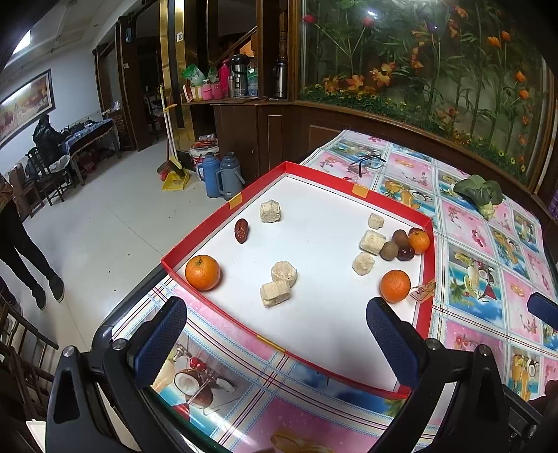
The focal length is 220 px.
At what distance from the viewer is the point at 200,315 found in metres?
0.189

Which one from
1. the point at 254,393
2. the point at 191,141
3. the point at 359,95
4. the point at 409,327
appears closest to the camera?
the point at 409,327

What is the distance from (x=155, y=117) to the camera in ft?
9.480

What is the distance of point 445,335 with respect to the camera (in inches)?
6.41

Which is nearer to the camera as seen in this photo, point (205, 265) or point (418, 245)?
point (205, 265)

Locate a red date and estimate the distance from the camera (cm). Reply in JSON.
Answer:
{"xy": [241, 230], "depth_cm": 24.5}

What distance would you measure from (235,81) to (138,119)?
2.324m

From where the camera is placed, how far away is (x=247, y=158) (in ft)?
5.017

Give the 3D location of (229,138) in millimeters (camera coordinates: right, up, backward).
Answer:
(-358, 741, -1498)

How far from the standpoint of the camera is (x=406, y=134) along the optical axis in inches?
37.96

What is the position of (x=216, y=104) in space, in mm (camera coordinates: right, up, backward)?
(-443, 969, -1327)

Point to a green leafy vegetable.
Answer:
(479, 193)

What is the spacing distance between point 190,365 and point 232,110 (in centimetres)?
155.3

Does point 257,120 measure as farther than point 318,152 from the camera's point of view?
Yes

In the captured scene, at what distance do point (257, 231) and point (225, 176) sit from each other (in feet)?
4.469

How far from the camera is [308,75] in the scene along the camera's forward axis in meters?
1.125

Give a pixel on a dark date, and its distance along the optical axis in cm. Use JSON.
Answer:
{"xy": [405, 253], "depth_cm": 23.0}

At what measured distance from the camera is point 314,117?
1.221 meters

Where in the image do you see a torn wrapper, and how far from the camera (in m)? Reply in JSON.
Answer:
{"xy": [423, 289], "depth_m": 0.180}

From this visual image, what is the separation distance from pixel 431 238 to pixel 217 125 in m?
1.649

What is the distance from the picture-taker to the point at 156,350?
0.221 feet
